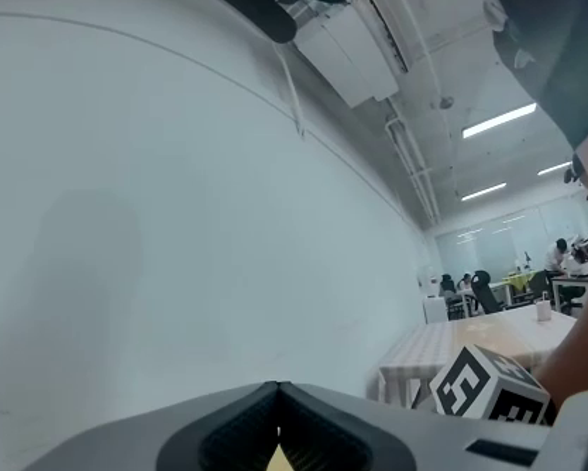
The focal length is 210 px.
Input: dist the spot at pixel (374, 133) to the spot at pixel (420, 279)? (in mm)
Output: 2291 mm
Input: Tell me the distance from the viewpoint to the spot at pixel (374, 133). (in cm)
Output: 313.4 cm
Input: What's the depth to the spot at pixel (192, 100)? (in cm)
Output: 68.4 cm
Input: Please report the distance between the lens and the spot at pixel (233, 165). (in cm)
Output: 71.9 cm
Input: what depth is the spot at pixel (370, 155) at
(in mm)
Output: 3040 mm
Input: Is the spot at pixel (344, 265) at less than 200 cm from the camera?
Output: Yes
